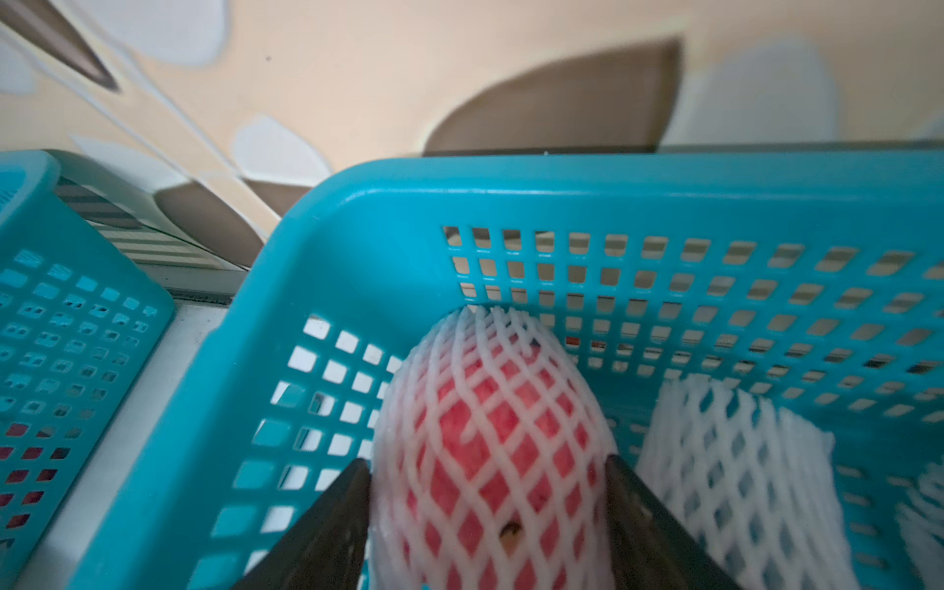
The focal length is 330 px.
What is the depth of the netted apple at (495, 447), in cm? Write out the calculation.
Real size ≈ 7.0 cm
Edges: (373, 447), (615, 447)
Size in the image = 615 - 373 = 242 px
Distance = focal length · real size / size in the image = 330 · 7.0 / 242 = 9.5 cm
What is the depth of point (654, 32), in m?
0.09
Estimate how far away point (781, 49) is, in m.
0.08
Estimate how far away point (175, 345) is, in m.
0.24
